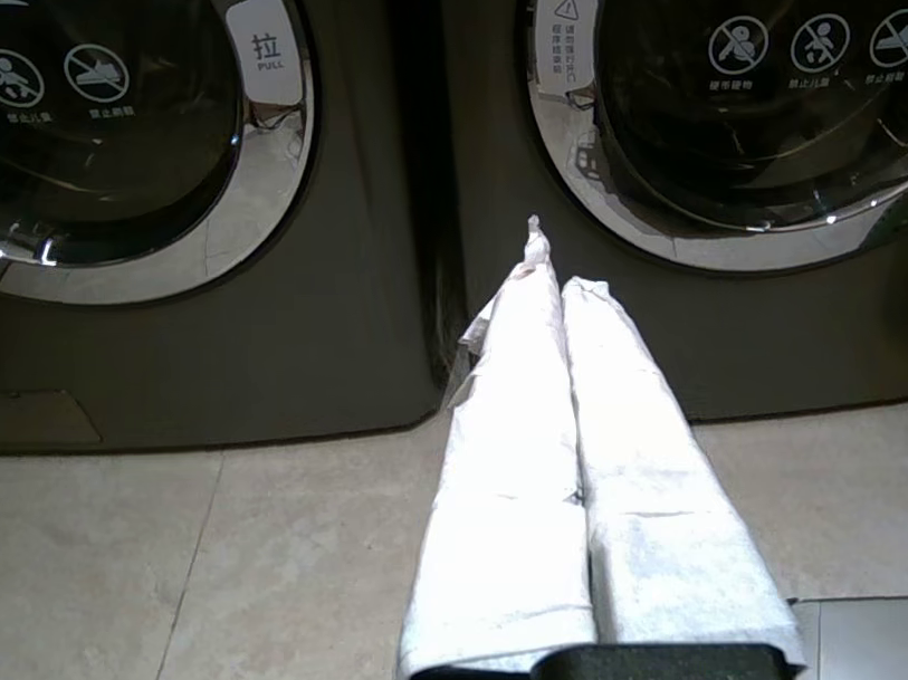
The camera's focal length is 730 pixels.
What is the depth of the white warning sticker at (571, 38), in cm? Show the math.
Real size ≈ 5.1 cm
Endpoints: (535, 36), (592, 40)
Size in pixels = √((592 − 535)² + (40 − 36)²) = 57 px
Distance from the camera = focal length × real size ÷ size in pixels = 730 × 5.1 ÷ 57 = 65.3 cm
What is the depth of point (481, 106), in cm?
71.0
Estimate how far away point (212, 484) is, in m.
1.030
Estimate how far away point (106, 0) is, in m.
0.613
